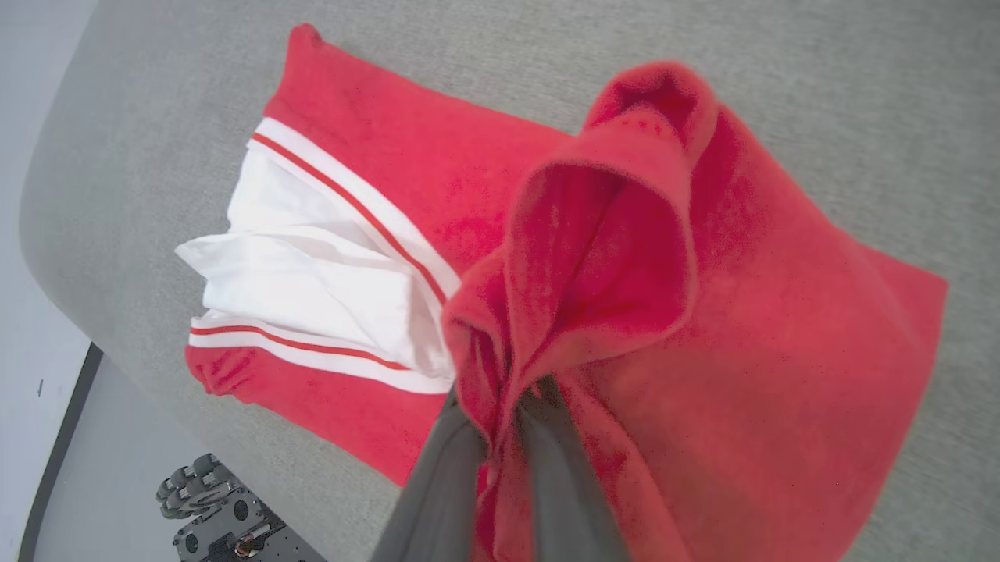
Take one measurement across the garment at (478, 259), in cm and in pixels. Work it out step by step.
Physical span ≈ 27.7 cm
Opposite edges: (251, 140), (887, 473)
Span in pixels = √((887 − 251)² + (473 − 140)²) = 718 px
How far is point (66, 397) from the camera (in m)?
0.917
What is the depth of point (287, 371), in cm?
18.6
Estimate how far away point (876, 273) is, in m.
0.118
